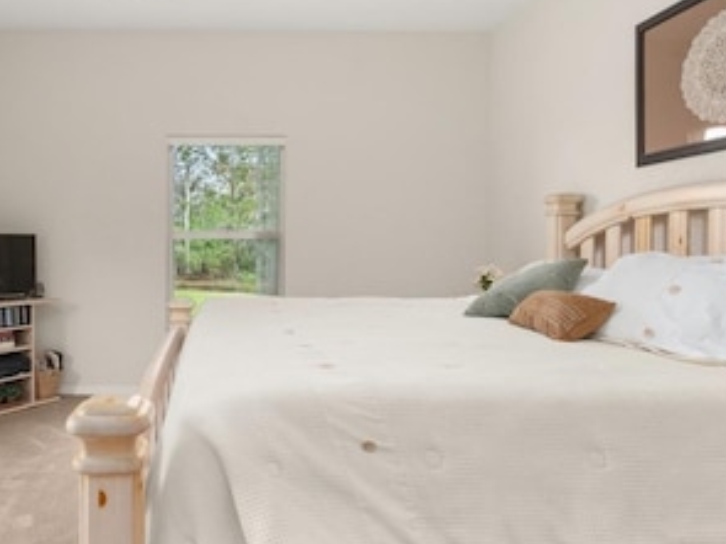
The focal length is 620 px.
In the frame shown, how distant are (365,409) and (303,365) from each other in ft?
0.98

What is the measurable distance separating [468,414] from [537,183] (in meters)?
2.91

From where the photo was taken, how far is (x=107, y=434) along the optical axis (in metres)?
1.01

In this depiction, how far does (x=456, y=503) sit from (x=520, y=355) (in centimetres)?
62

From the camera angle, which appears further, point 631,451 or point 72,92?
point 72,92

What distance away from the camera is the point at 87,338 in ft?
13.6

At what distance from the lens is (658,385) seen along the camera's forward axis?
1455 mm

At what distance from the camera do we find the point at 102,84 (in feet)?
13.2

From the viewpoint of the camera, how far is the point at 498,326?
241 centimetres

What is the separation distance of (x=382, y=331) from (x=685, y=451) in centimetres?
98

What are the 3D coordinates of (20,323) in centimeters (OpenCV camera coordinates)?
(-228, 35, 379)

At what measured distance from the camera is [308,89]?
4347mm

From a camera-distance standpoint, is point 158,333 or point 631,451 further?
point 158,333

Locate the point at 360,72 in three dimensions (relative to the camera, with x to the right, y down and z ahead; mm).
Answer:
(-59, -1411, 4412)

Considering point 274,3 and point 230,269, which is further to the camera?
point 230,269

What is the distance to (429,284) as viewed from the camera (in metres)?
4.59

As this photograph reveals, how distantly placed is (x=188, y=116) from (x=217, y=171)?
17.4 inches

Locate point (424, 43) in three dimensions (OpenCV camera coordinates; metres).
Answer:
(0.38, -1.62, 4.49)

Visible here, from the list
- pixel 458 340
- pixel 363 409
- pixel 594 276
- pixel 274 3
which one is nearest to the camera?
pixel 363 409

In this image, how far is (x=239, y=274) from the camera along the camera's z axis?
4.52 meters

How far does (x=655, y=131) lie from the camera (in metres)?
2.93

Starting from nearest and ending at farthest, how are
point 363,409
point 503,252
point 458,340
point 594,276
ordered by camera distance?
point 363,409, point 458,340, point 594,276, point 503,252

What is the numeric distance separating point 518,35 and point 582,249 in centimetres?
157
